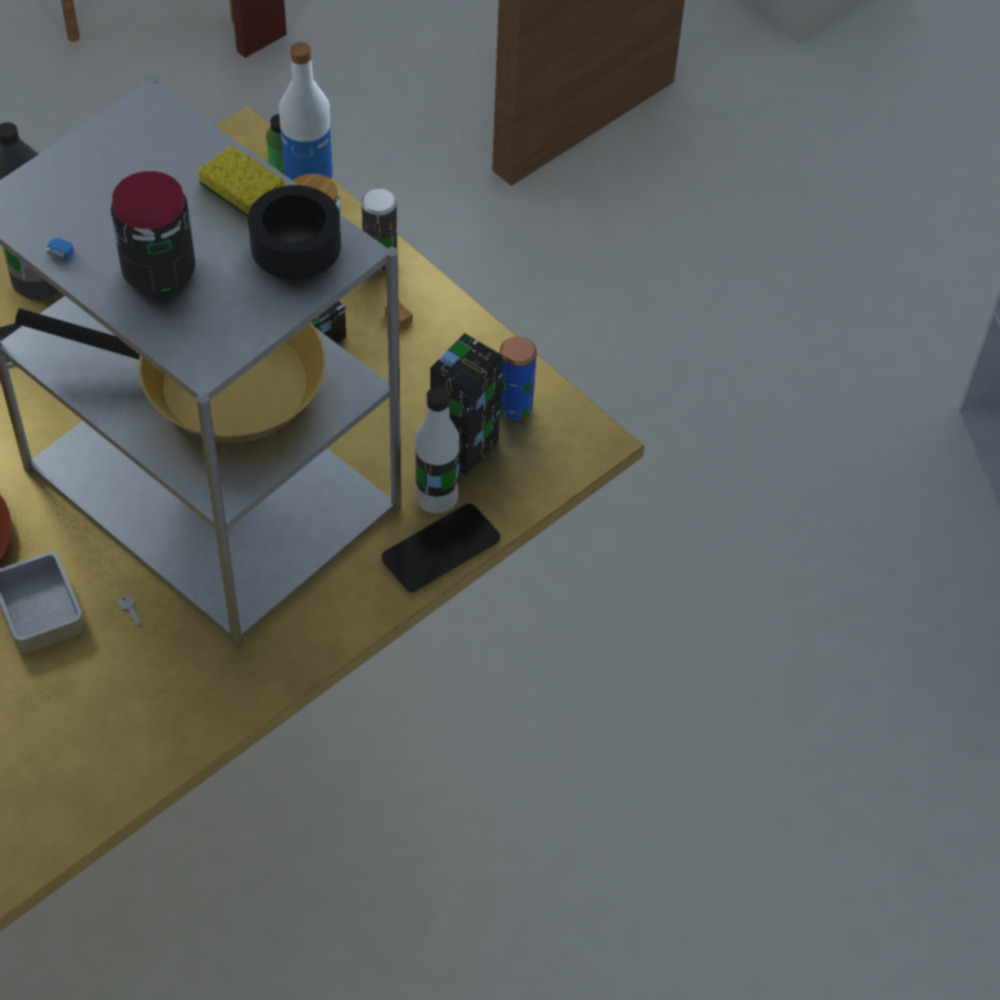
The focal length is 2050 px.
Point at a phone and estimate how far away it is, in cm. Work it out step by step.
Position in the image: (440, 547)
Edge pixels: (393, 574), (487, 519)
Span in the image = √((487 − 393)² + (574 − 519)²) = 109 px
Real span ≈ 15.9 cm
Distance from the camera = focal length × real span ÷ span in the image = 2050 × 15.9 ÷ 109 = 299.0 cm
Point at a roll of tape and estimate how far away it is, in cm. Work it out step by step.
Position in the image: (294, 211)
Edge pixels: (294, 185), (294, 279)
Span in the image = 279 − 185 = 94 px
Real span ≈ 11.9 cm
Distance from the camera = focal length × real span ÷ span in the image = 2050 × 11.9 ÷ 94 = 259.5 cm
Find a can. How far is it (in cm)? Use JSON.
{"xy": [380, 217], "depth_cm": 306.0}
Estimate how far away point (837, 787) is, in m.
3.675
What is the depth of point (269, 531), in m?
2.858
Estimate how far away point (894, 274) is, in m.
4.399
